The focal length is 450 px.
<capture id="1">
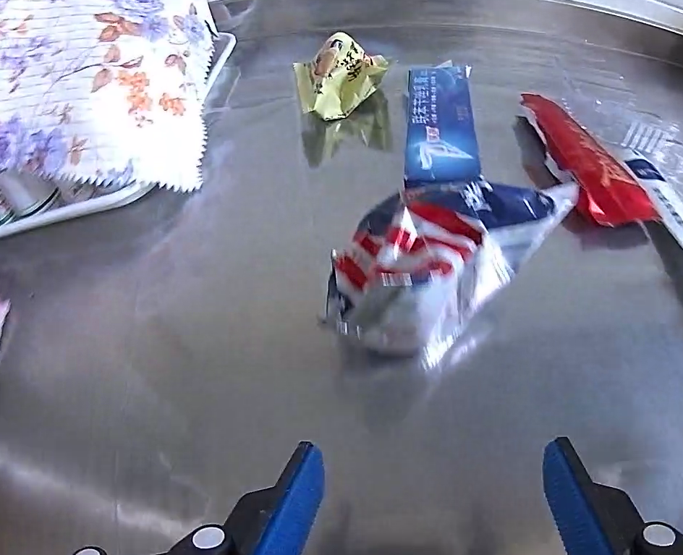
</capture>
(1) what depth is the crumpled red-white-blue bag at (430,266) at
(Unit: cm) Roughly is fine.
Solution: 14
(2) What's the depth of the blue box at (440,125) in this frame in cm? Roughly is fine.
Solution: 25
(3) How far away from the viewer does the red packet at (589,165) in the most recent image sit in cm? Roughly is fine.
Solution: 24
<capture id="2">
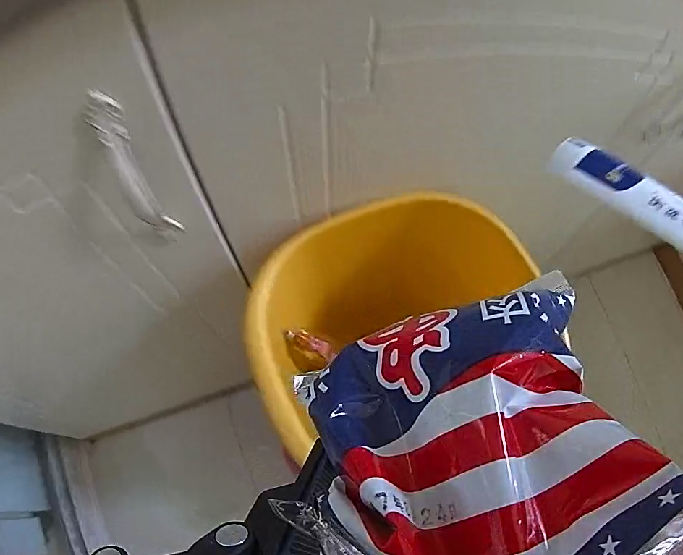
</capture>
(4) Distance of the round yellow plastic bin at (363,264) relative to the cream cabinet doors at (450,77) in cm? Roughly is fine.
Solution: 21
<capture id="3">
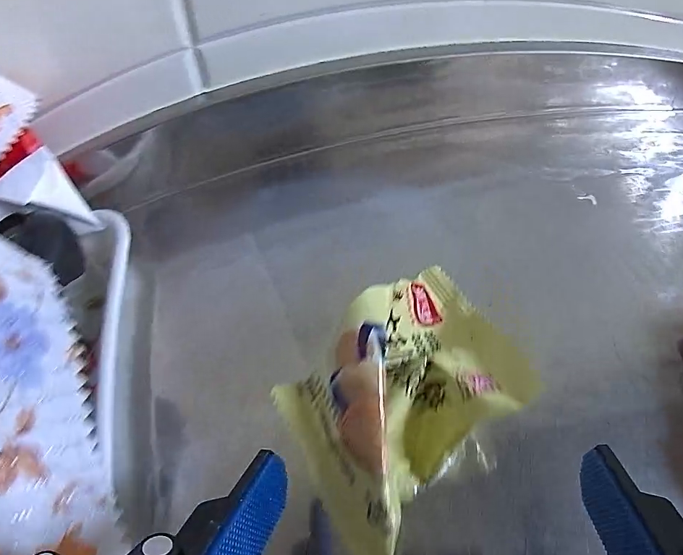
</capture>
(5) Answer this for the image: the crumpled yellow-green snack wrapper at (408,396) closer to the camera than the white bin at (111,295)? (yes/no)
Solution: Yes.
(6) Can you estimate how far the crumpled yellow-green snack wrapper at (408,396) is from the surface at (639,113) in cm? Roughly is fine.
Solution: 30
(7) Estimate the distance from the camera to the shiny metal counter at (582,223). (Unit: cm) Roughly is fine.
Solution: 20
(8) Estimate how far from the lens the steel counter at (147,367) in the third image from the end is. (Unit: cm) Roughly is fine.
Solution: 20
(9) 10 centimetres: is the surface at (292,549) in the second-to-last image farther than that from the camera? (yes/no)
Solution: No.
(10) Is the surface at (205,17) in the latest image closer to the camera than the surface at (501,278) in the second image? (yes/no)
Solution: Yes.
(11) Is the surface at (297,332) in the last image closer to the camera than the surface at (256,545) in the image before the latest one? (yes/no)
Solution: No.
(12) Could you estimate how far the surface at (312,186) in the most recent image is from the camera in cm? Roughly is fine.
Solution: 24
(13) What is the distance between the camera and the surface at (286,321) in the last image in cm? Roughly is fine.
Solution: 19
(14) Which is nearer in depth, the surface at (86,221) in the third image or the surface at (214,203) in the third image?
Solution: surface at (86,221) in the third image
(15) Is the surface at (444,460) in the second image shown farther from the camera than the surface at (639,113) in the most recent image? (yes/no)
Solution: No.
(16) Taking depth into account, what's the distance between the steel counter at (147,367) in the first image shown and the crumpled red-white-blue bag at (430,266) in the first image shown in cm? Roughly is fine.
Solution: 14
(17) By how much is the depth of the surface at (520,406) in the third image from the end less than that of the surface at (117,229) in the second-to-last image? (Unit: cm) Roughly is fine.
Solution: 10
